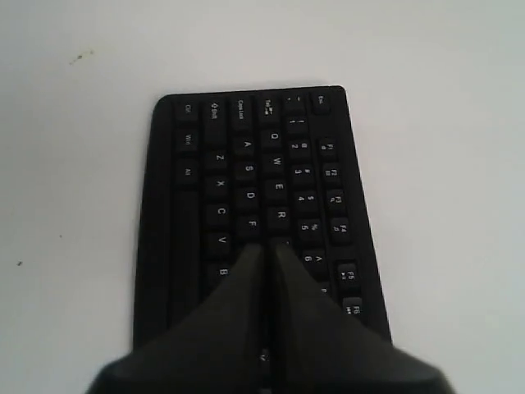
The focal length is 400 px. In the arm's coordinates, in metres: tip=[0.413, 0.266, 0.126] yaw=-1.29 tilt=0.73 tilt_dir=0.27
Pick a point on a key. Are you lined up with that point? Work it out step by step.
Key: pixel (340, 226)
Where the gripper would land if it went straight down: (257, 315)
Offset right in the image ~ 0.050 m
Offset up in the image ~ 0.051 m
Image right, in the arm's axes = (cos(yaw), sin(yaw)) = (cos(-1.29), sin(-1.29)) = (0.277, -0.961)
Image up, in the arm's axes = (-sin(yaw), cos(yaw)) = (0.961, 0.277)
Move = offset right * image right + offset up * image up = 0.050 * (0.277, -0.961) + 0.051 * (0.961, 0.277) = (0.063, -0.034) m
Goal = tip + move = (0.413, 0.266) + (0.063, -0.034) = (0.476, 0.232) m
Length of the move = sqrt(0.063**2 + (-0.034)**2) = 0.072 m
Lined up (within 0.02 m)? 0.072 >= 0.02, so no
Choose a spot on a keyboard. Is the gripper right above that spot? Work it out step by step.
Keyboard: pixel (254, 166)
Where the gripper would land if it went straight down: (257, 315)
Offset right in the image ~ -0.003 m
Offset up in the image ~ 0.091 m
Image right, in the arm's axes = (cos(yaw), sin(yaw)) = (cos(-1.29), sin(-1.29)) = (0.277, -0.961)
Image up, in the arm's axes = (-sin(yaw), cos(yaw)) = (0.961, 0.277)
Move = offset right * image right + offset up * image up = -0.003 * (0.277, -0.961) + 0.091 * (0.961, 0.277) = (0.087, 0.028) m
Goal = tip + move = (0.413, 0.266) + (0.087, 0.028) = (0.500, 0.294) m
Length of the move = sqrt(0.087**2 + 0.028**2) = 0.091 m
Lined up (within 0.02 m)? 0.091 >= 0.02, so no
